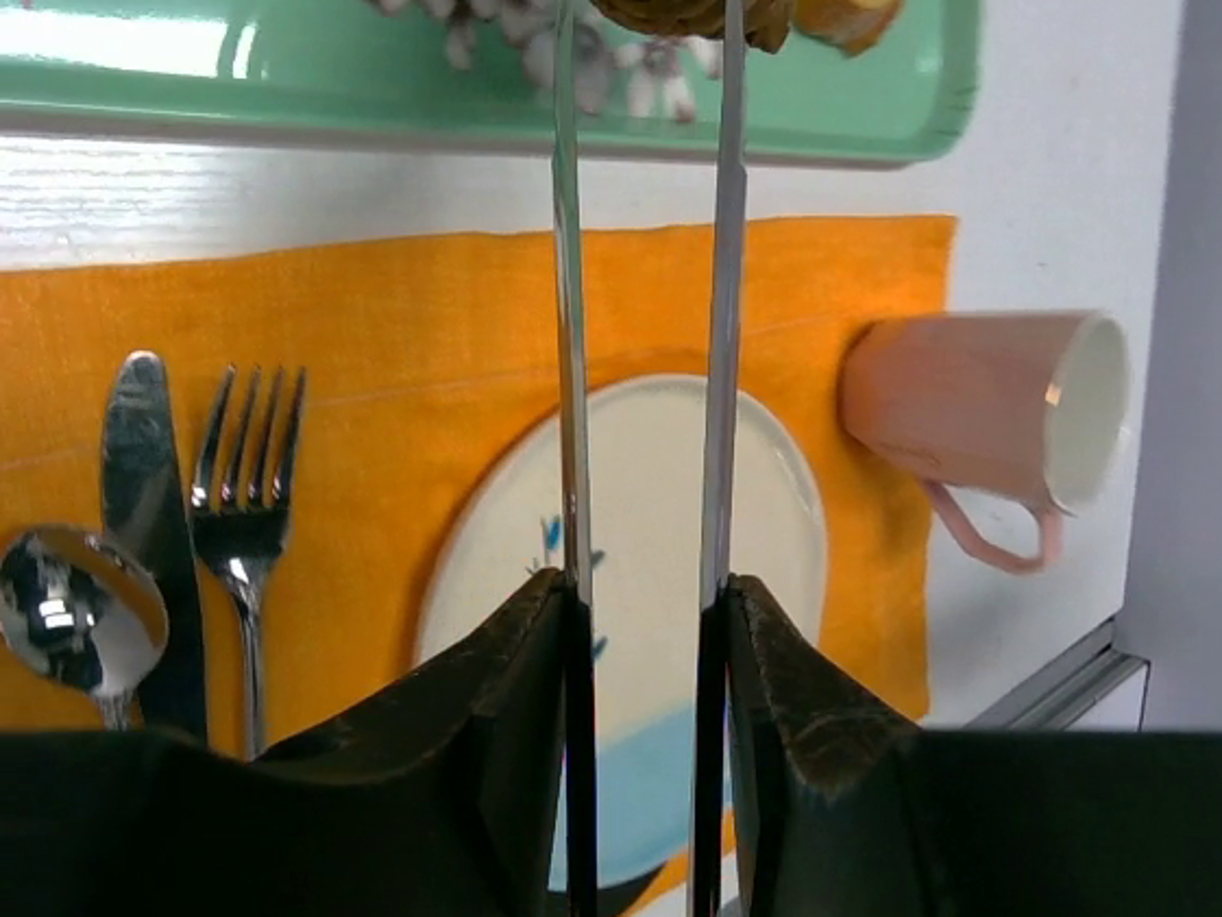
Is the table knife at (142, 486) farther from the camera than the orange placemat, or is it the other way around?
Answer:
The orange placemat.
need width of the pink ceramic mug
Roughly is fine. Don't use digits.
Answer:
Eleven centimetres.
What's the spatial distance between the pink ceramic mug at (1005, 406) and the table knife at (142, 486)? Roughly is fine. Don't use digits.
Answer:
Thirty centimetres.
